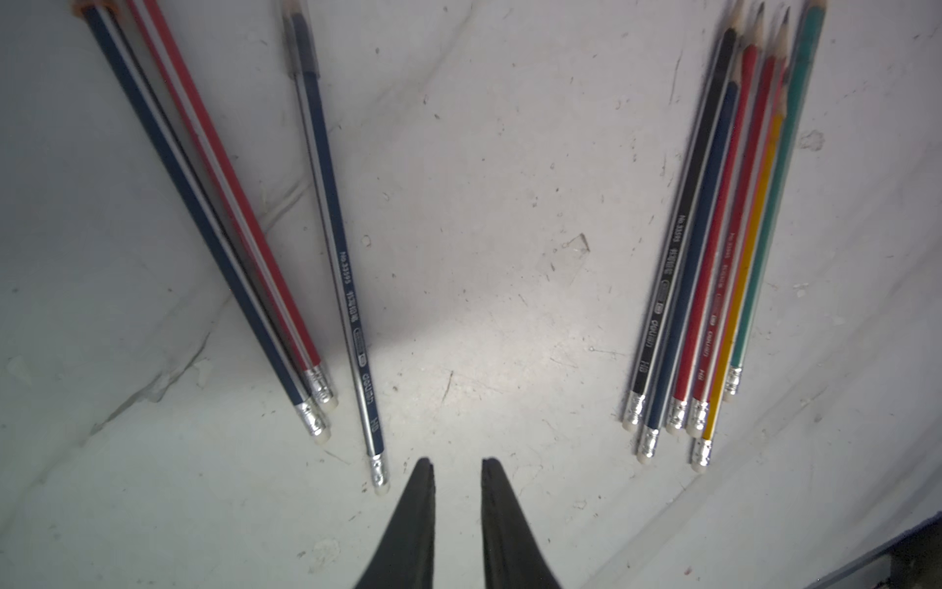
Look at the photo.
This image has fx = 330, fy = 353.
Query: move needed by the fingertips to reach the pencil at <675, 248>, gripper frame
[cm]
Result: right: 9.5 cm, then up: 3.6 cm, then forward: 7.9 cm
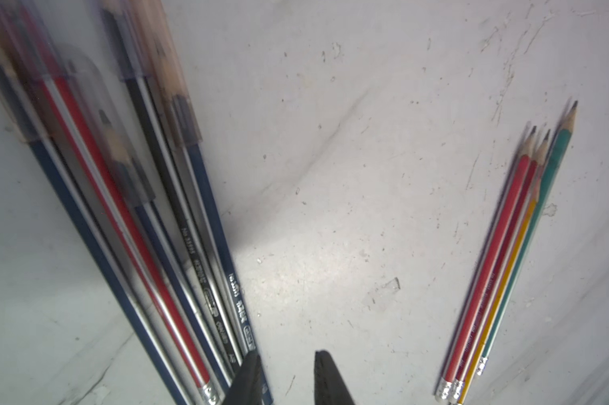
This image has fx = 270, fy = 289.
Query: move needed by the fingertips to reach the green pencil at <561, 143>, gripper frame
[cm]
Result: right: 16.5 cm, then up: 5.0 cm, then forward: 10.4 cm
